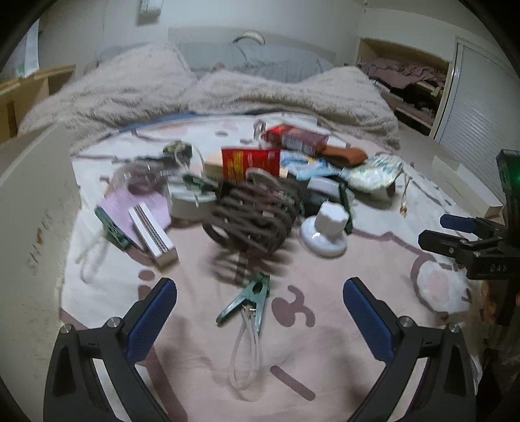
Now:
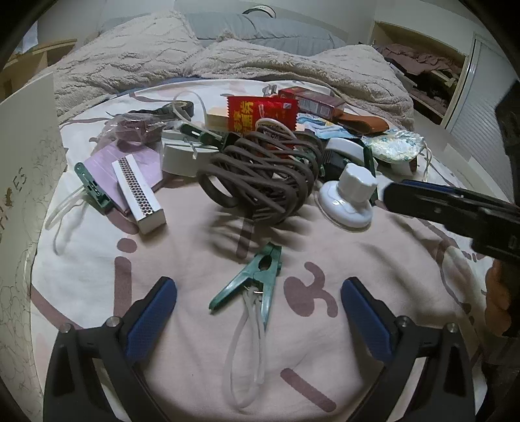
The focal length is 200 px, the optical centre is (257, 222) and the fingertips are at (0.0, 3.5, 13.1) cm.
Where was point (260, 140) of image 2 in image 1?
[249, 190]
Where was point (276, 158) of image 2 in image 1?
[261, 206]
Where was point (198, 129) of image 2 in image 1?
[198, 178]
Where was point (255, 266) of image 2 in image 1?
[250, 290]
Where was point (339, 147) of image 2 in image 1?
[318, 187]
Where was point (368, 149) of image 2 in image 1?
[344, 185]
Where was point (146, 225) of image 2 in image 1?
[162, 260]
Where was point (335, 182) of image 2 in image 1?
[314, 218]
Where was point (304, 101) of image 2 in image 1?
[290, 139]
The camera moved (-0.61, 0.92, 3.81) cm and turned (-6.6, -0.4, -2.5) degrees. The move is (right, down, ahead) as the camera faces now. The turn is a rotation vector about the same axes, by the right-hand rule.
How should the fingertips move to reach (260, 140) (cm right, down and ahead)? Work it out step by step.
Same point in image 1: (249, 190)
Lens distortion: too large to triangulate
Depth by eye ≈ 13.6 cm
Right of the camera ≈ 0.2 cm
Down from the camera ≈ -6.0 cm
From the fingertips = (right, down, depth) - fingertips = (0.2, -6.0, 13.6) - (0.0, 3.5, 13.1) = (0.2, -9.5, 0.5) cm
Between the fingers? no
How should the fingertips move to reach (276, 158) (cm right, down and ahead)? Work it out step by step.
Same point in image 1: (261, 206)
Lens distortion: too large to triangulate
Depth by eye ≈ 11.7 cm
Right of the camera ≈ 1.1 cm
Down from the camera ≈ -3.9 cm
From the fingertips = (right, down, depth) - fingertips = (1.1, -3.9, 11.7) - (0.0, 3.5, 13.1) = (1.1, -7.4, -1.4) cm
Between the fingers? no
